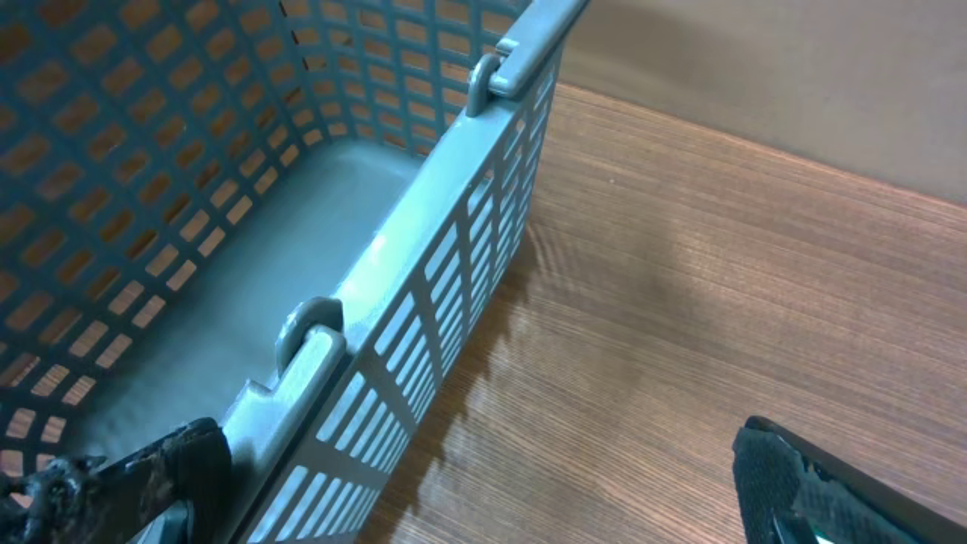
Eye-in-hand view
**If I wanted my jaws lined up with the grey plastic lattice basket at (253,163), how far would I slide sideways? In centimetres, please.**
It's 20 cm to the left.

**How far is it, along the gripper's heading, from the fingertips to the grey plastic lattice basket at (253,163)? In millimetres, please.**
Looks like 350 mm.

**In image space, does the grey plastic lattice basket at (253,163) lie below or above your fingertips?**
The grey plastic lattice basket at (253,163) appears above the fingertips in the camera image.

